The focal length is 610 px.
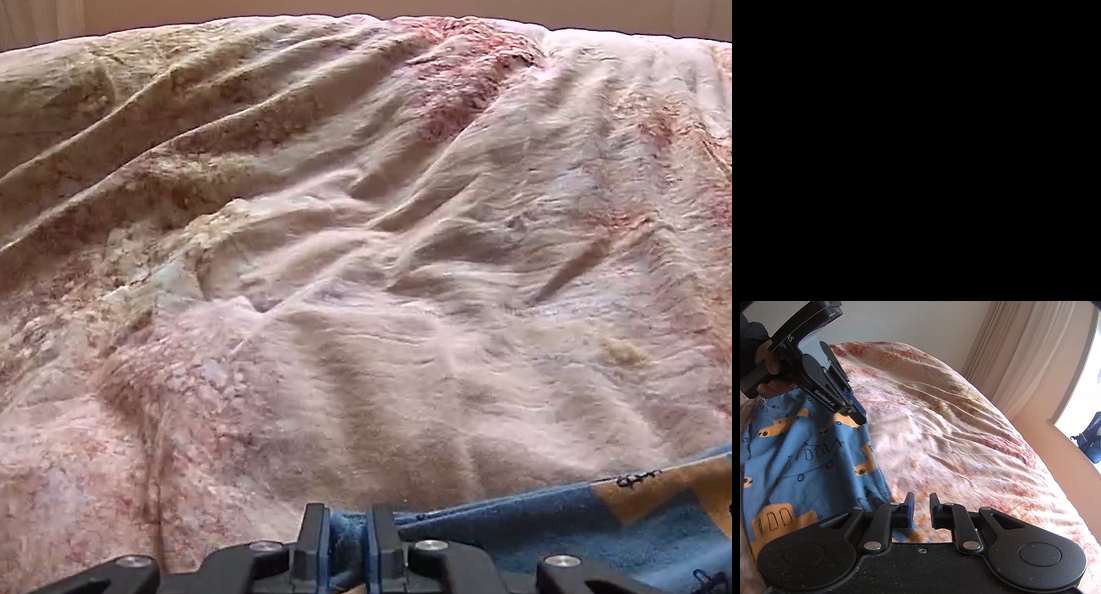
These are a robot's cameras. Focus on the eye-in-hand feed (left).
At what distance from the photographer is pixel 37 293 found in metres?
0.261

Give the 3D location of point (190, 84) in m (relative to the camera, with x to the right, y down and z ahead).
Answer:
(-0.105, -0.133, 0.346)

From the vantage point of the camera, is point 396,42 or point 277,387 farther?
point 396,42

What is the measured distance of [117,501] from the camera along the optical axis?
16.2 centimetres

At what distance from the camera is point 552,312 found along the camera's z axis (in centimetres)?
22.7

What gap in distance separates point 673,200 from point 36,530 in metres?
0.298

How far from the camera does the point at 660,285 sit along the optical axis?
0.753 ft

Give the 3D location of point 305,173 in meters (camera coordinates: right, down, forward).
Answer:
(-0.031, -0.065, 0.312)

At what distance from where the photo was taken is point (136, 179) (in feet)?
0.970

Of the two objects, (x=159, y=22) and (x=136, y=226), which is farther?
(x=159, y=22)

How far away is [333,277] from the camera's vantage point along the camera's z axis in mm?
247

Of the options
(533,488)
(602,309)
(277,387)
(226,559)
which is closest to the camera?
(226,559)

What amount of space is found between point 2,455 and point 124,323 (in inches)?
2.98

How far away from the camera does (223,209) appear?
0.954ft

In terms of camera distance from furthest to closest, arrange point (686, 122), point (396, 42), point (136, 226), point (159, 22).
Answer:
point (159, 22) > point (396, 42) > point (686, 122) > point (136, 226)

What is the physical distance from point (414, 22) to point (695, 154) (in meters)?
0.233

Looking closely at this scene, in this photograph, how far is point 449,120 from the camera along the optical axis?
12.74 inches

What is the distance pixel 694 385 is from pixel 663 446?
0.030m

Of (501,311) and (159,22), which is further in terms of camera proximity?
(159,22)

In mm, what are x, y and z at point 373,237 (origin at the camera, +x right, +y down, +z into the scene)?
(4, -27, 272)

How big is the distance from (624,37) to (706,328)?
32.4cm

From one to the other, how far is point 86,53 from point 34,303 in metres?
0.198

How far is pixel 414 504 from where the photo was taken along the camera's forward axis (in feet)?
0.538
